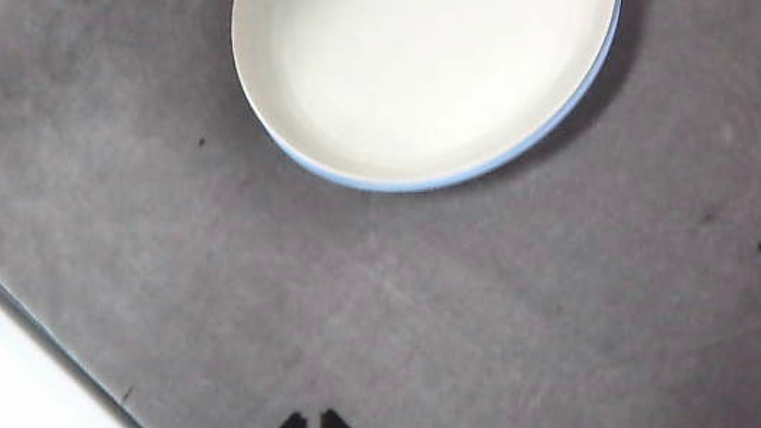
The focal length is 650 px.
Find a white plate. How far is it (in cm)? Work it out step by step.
Pixel: (406, 61)
Edge pixels: (236, 61), (602, 61)
Size in the image = 602 − 236 = 366 px
Real size ≈ 19.6 cm
Depth = focal length × real size / size in the image = 650 × 19.6 / 366 = 34.8 cm
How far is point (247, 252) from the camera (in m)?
0.376
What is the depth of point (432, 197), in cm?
34.5
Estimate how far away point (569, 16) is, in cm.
33.1
